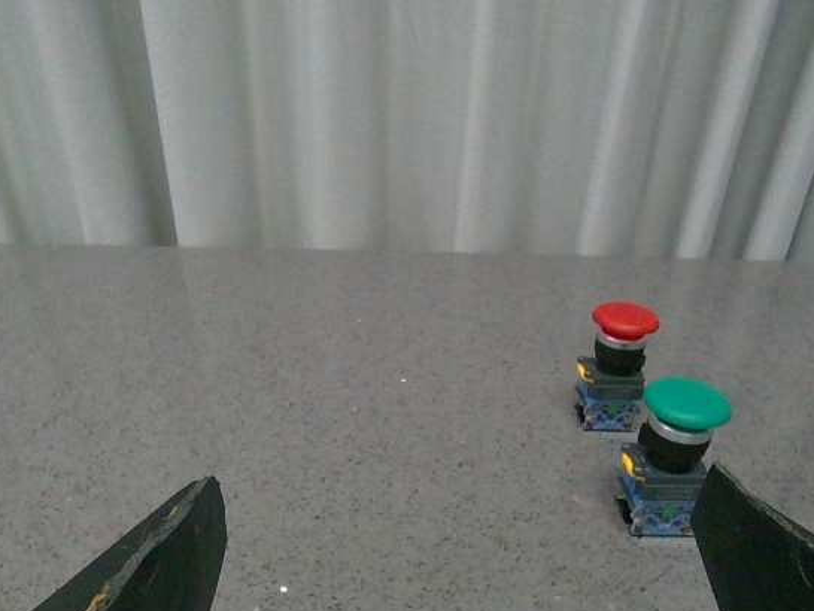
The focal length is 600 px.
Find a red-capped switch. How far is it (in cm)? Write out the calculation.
Pixel: (625, 319)
Edge pixels: (595, 321), (659, 321)
Span in the image = 659 - 595 = 64 px
Physical span ≈ 3.6 cm
Distance = focal length * physical span / span in the image = 600 * 3.6 / 64 = 33.8 cm
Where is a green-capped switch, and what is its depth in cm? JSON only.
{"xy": [686, 403], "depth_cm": 26.8}
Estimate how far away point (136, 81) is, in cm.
62.0
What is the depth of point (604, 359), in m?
0.365
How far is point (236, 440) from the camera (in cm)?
36.7
